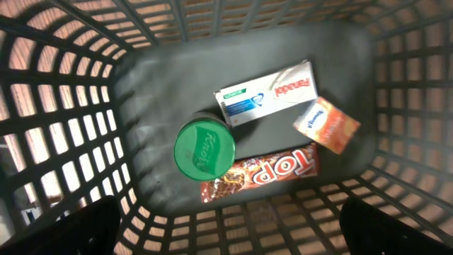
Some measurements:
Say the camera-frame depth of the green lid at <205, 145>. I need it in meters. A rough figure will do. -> That's 0.21 m.
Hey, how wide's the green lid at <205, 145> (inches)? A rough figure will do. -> I'd put it at 2 in.
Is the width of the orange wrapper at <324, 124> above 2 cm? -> Yes
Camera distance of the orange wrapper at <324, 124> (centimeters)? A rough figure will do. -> I'd say 31 cm.
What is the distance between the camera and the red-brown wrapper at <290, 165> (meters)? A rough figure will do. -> Somewhere near 0.32 m.
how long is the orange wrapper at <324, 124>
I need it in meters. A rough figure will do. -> I make the orange wrapper at <324, 124> about 0.07 m.
